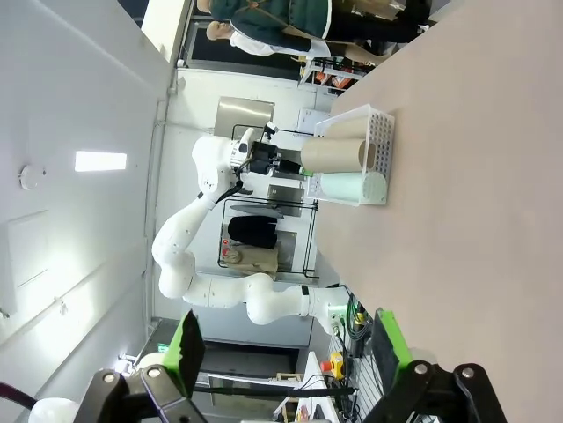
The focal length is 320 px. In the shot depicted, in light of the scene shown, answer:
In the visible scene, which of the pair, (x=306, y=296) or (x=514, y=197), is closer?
(x=514, y=197)

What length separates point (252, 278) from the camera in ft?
3.868

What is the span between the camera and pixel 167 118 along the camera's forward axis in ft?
12.764

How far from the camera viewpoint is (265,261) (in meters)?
4.283

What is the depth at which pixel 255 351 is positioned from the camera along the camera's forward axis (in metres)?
5.217

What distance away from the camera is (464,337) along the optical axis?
350 mm

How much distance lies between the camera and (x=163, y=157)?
3.961 metres

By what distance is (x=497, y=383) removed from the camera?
0.890ft

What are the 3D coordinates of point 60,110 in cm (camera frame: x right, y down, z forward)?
(-152.1, -77.1, 169.8)

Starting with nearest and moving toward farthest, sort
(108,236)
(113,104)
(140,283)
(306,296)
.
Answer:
(306,296)
(113,104)
(108,236)
(140,283)

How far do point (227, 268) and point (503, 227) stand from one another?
4183 millimetres

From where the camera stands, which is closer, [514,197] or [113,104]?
[514,197]

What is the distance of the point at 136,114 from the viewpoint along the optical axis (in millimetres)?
3061

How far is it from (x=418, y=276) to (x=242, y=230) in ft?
12.426

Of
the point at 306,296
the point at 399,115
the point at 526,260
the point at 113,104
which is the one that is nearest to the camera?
the point at 526,260

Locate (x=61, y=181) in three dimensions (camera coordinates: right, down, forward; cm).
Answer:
(-160.2, -30.9, 189.4)

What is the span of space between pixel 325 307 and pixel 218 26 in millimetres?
2277

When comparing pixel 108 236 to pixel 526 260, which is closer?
pixel 526 260

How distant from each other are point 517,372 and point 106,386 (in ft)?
1.178

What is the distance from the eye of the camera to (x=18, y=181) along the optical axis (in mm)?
1406

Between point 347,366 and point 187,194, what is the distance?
11.526ft

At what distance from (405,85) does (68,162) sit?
2.295 m

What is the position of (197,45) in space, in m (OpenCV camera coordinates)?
(-1.196, -2.473, 3.840)
